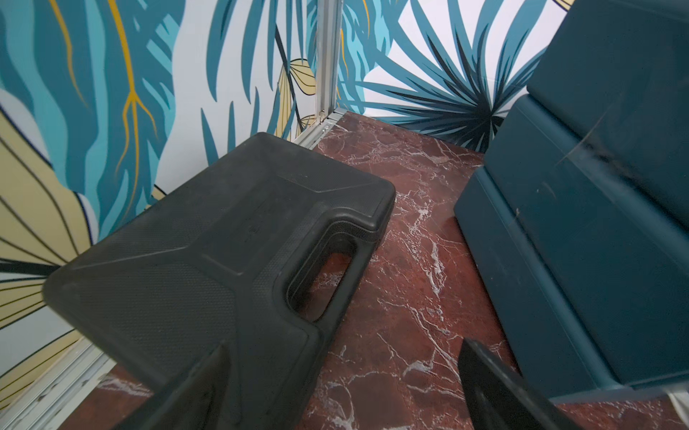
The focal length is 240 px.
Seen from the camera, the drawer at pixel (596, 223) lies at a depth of 15.4 cm.
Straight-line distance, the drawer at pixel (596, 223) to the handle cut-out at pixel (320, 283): 21.6 cm.
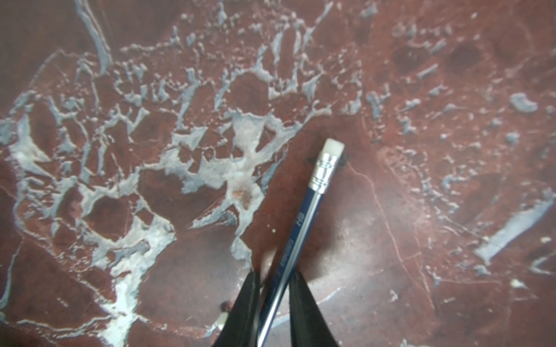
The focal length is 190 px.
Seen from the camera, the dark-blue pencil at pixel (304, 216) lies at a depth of 8.3 cm.
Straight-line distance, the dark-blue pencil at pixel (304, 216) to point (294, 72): 5.4 cm.
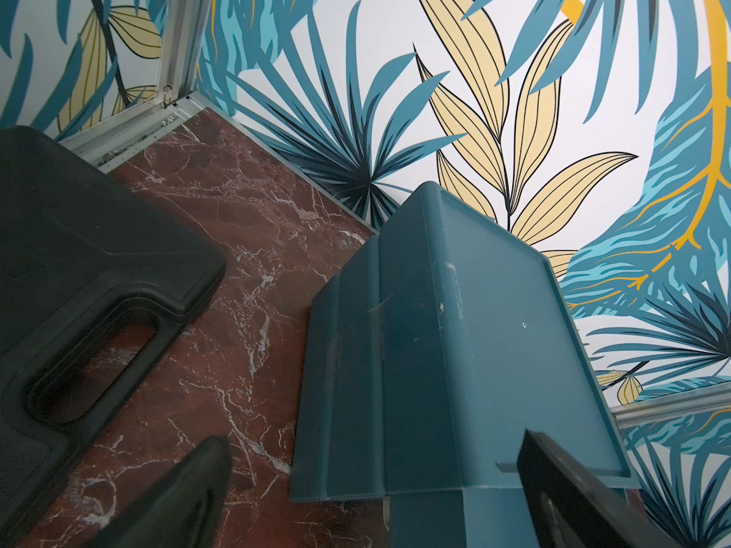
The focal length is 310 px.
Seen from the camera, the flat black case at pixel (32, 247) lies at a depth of 21.9 cm.
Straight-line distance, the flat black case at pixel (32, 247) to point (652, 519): 112.9 cm.
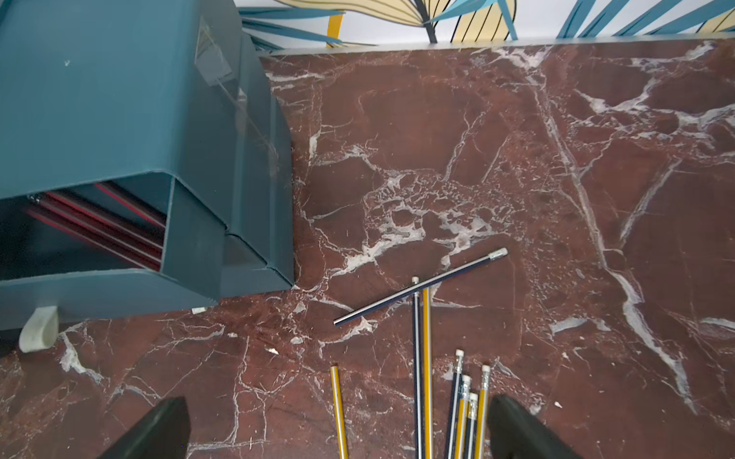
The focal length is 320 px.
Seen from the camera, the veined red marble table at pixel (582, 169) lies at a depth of 38.3 cm.
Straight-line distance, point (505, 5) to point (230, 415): 56.9 cm.
